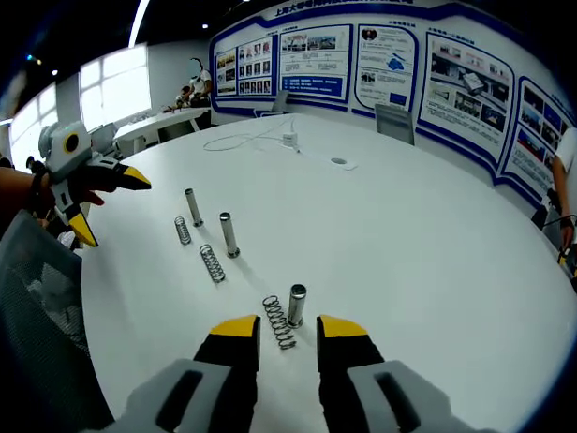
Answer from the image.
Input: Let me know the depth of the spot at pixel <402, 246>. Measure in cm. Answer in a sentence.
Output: The camera is separated from the spot at pixel <402, 246> by 24.8 cm.
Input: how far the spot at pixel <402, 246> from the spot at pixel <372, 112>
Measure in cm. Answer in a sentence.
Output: The spot at pixel <372, 112> lies at a distance from the spot at pixel <402, 246> of about 213.7 cm.
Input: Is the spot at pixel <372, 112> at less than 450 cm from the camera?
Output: Yes
